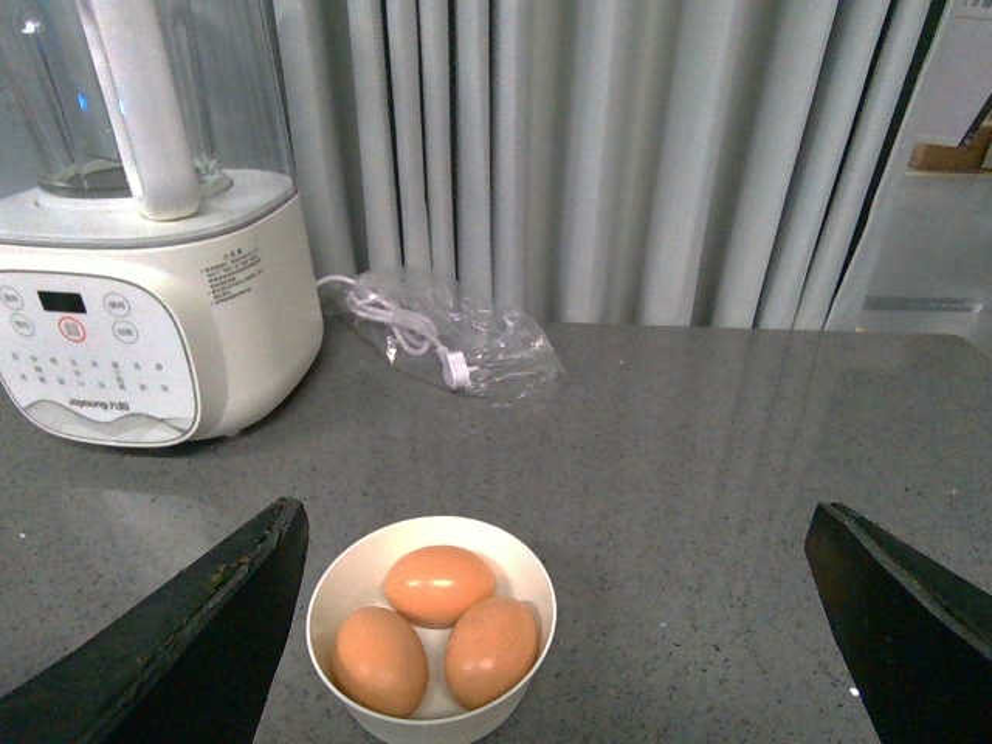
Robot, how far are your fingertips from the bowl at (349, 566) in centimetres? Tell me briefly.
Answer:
24.9 centimetres from the fingertips.
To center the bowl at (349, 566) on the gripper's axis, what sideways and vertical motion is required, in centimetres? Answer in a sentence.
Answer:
It's 8.6 centimetres to the left and 17.6 centimetres down in the gripper's frame.
